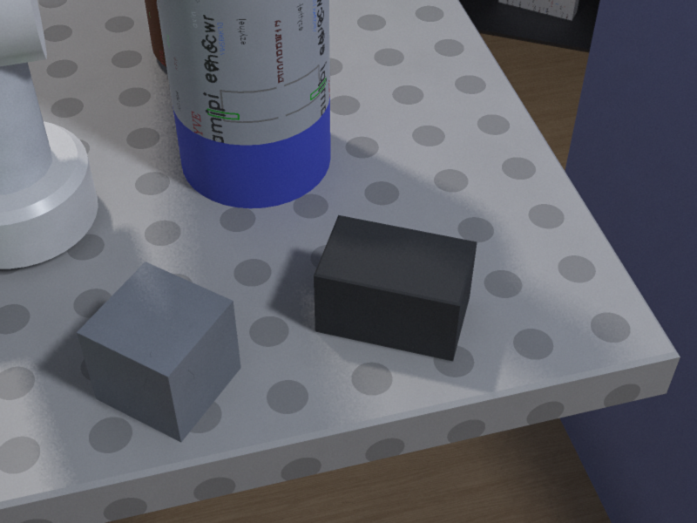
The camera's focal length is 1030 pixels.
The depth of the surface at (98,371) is 16.0 inches.
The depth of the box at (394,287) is 16.4 inches.
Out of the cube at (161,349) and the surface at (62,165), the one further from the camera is the surface at (62,165).
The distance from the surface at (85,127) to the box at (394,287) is 8.6 inches.
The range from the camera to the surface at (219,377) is 16.5 inches.
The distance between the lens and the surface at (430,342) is 17.0 inches.
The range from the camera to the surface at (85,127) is 21.4 inches.
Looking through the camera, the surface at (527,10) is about 89.2 inches away.
